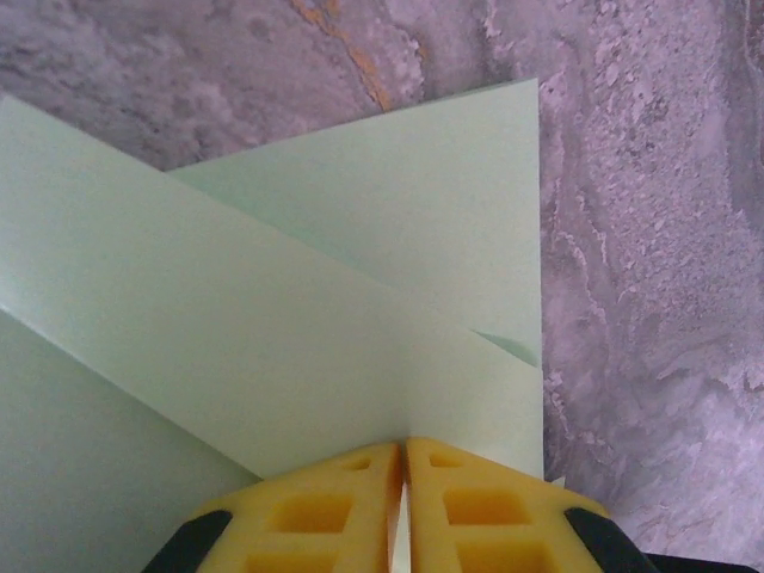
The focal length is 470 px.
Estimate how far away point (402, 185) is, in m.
0.074
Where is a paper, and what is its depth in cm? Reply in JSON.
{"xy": [288, 358], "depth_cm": 7.4}
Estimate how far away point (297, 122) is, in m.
0.062
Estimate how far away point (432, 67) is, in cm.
7.0
